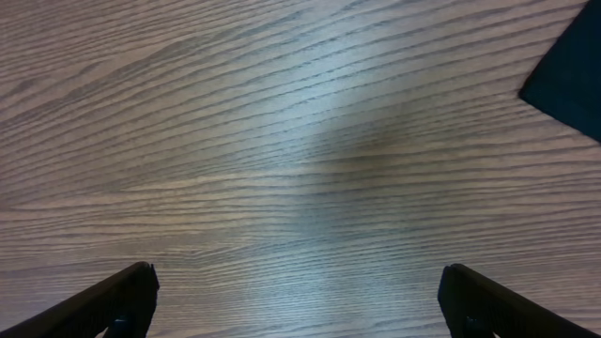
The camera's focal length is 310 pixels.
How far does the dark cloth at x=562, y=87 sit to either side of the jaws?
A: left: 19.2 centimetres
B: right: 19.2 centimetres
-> B
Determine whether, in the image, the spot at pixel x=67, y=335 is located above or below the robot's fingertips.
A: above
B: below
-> B
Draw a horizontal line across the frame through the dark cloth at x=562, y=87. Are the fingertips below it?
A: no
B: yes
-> B
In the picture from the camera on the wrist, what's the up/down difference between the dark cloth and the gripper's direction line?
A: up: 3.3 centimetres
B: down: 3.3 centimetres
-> A
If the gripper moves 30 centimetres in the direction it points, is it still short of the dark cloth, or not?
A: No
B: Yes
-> A
